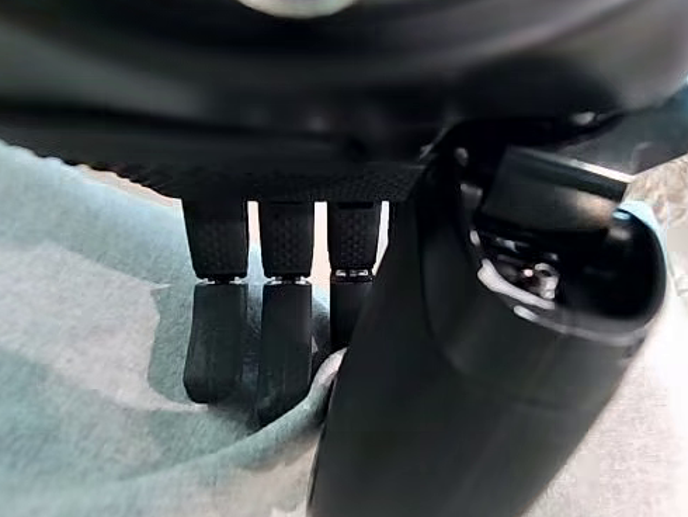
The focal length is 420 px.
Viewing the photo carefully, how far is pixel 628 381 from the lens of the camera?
0.169m

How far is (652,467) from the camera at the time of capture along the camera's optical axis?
6.52 inches

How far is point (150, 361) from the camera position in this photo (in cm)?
13.1

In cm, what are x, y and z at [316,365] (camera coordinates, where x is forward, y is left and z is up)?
(12.1, 0.8, -3.0)

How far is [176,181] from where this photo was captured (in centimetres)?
7.6

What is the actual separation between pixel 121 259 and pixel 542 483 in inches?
5.42

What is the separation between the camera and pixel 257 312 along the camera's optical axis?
129 millimetres

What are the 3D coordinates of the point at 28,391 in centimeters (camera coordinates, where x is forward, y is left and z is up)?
(12.6, 9.1, -3.8)

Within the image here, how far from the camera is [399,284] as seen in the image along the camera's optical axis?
0.076 metres

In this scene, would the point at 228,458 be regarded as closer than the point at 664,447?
Yes

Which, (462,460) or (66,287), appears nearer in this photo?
(462,460)

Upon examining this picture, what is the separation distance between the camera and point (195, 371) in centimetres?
12.0

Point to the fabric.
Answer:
(51, 356)

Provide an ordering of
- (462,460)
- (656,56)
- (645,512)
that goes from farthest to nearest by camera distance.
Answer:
(645,512)
(462,460)
(656,56)

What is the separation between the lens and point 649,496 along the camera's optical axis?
16.1cm

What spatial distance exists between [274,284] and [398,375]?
5.8cm

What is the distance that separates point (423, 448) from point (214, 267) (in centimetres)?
7.4

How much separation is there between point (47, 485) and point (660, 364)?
0.220 meters
